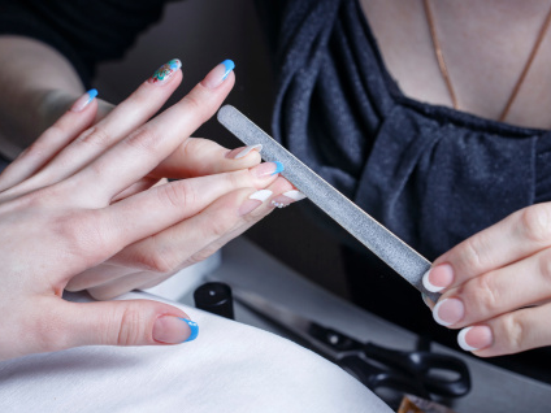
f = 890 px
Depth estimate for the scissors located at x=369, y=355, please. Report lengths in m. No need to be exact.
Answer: 0.51 m.
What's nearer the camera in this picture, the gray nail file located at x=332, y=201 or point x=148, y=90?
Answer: The gray nail file located at x=332, y=201 is in front.
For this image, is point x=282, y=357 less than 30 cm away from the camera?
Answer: No
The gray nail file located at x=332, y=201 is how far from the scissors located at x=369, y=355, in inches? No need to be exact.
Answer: 5 in
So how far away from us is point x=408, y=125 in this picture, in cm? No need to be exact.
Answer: Estimated at 57 cm.
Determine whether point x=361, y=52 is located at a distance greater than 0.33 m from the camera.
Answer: Yes
